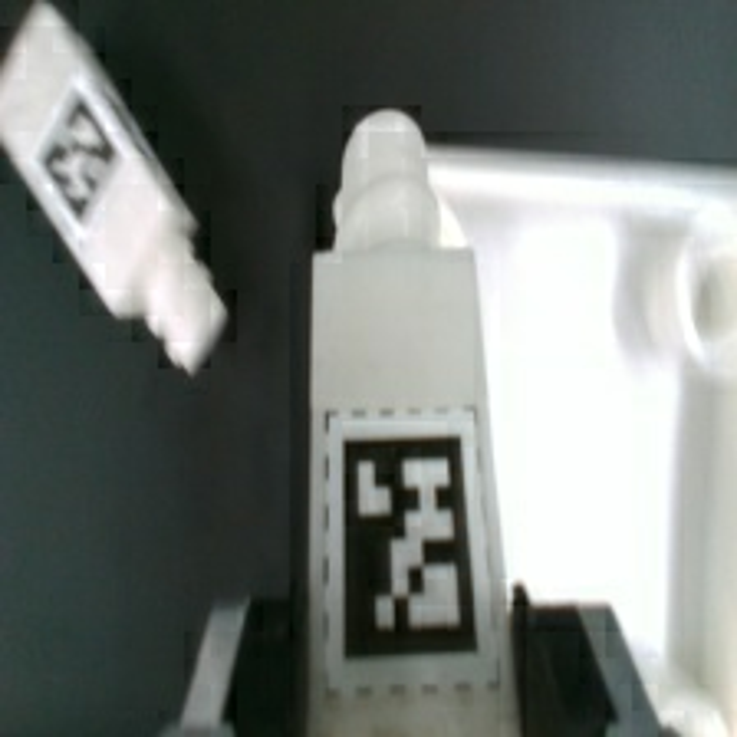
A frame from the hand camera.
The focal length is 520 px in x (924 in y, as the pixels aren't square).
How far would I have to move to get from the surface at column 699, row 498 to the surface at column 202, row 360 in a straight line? 21.6cm.
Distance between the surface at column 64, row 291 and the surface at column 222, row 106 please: 7.7cm.
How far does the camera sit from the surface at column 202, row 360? 21.6cm.
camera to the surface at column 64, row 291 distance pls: 21.3cm.
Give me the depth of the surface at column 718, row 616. 22.4cm.
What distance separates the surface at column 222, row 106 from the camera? 21.4cm.
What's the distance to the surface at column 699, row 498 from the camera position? 22.7cm.
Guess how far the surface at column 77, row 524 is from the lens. 21.6cm.
